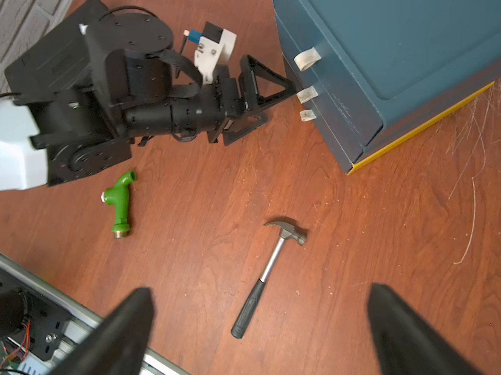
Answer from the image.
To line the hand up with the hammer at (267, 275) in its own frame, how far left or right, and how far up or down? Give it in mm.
6 mm to the right and 232 mm down.

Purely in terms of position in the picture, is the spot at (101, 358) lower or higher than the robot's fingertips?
Lower.

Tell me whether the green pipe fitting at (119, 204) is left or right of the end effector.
Left.

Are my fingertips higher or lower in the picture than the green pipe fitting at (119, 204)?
Lower.

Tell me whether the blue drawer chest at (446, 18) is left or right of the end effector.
Right.

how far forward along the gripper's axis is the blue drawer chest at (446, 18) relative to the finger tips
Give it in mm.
157 mm.

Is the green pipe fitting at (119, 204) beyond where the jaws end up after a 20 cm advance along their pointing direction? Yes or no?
Yes.

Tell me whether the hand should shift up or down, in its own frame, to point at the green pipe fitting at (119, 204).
Down.

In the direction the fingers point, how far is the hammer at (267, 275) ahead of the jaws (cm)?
20.6 cm.

